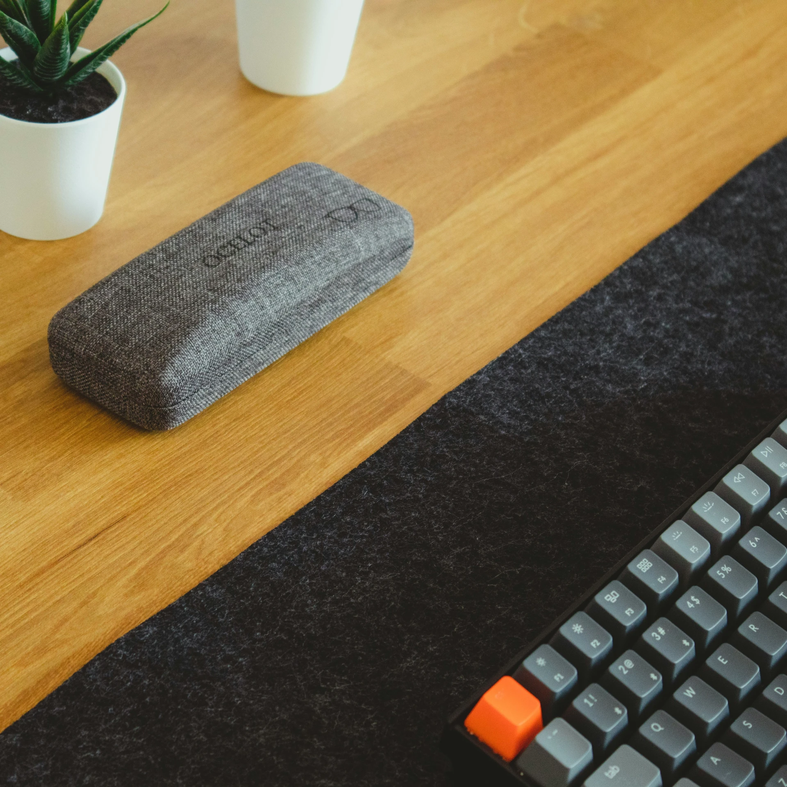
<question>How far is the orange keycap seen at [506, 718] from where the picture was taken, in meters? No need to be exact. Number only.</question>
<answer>0.39</answer>
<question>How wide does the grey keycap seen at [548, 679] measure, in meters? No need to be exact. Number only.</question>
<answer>0.02</answer>
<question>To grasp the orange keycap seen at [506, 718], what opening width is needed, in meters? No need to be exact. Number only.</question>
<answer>0.02</answer>
